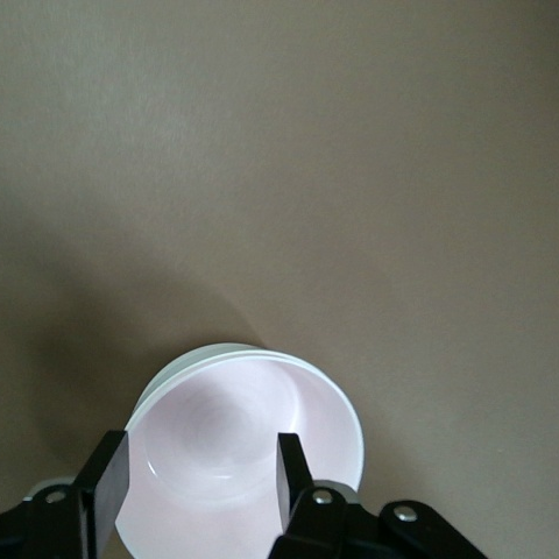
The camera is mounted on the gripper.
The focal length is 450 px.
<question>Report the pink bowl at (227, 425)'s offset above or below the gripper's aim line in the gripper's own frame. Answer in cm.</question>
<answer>2.1 centimetres down.</answer>
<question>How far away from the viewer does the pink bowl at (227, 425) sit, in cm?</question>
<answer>24.3 centimetres.</answer>
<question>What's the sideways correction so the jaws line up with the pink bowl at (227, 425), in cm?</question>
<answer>0.9 centimetres right.</answer>
